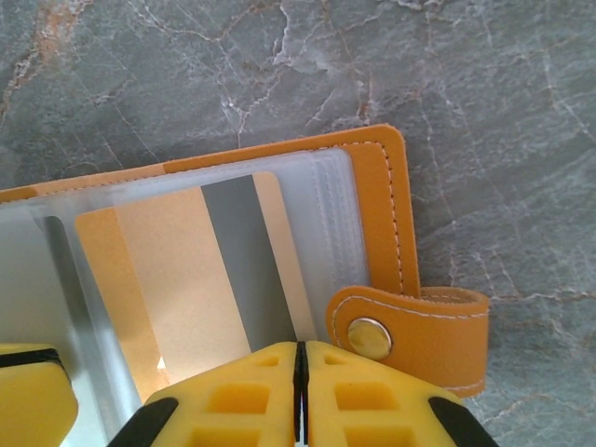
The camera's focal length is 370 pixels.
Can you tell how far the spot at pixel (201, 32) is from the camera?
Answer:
3.5in.
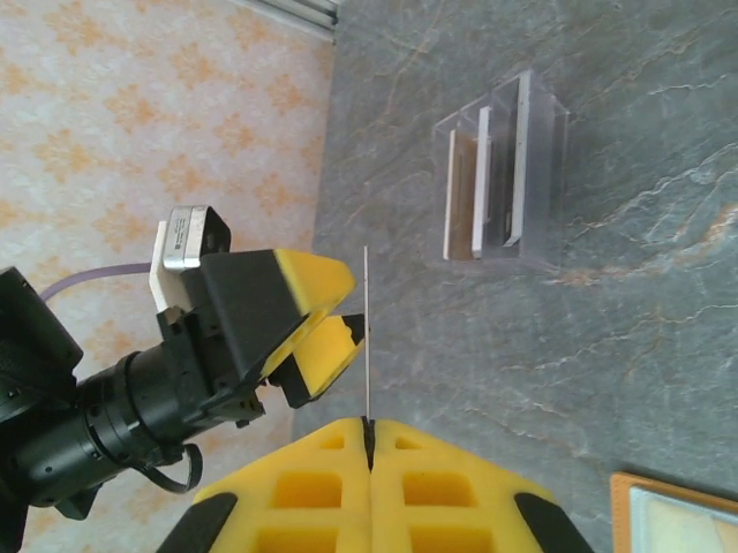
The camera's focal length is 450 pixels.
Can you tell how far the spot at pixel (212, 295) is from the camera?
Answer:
7.8in.
